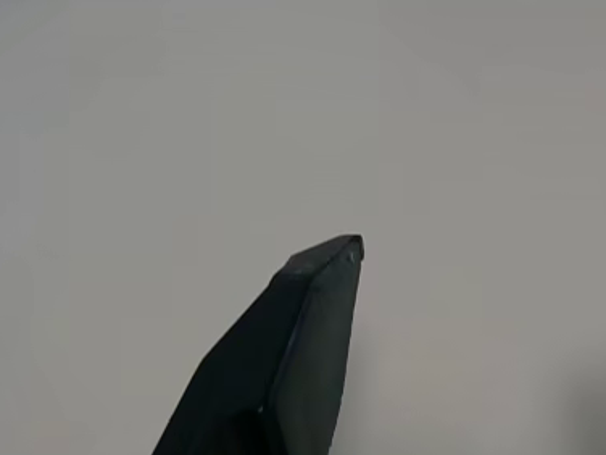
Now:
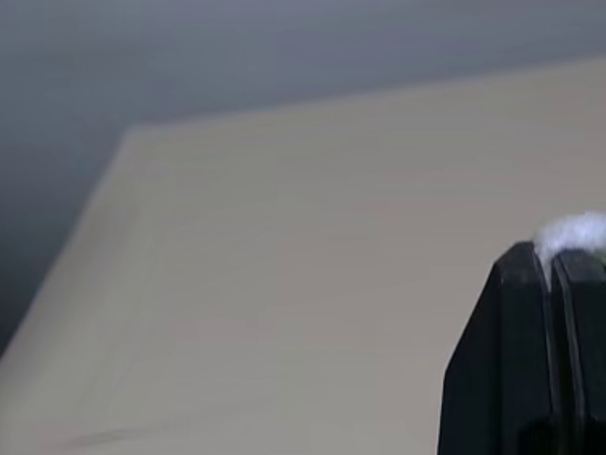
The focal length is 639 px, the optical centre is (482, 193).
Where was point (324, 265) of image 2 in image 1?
out of view
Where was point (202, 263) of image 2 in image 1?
out of view
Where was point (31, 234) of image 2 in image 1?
out of view
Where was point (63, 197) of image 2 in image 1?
out of view
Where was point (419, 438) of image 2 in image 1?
[33, 91]
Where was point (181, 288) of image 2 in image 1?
out of view
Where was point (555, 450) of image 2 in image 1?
on the gripper
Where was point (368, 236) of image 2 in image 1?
out of view
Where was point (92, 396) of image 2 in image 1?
out of view
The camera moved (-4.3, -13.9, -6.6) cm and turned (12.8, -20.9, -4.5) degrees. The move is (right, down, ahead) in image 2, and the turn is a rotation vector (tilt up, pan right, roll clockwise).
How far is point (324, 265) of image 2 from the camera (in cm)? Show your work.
In image 1: out of view, so can't triangulate
Depth by eye: about 57.1 cm
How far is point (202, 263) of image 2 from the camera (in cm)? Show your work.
In image 1: out of view, so can't triangulate
Depth by eye: about 58.5 cm
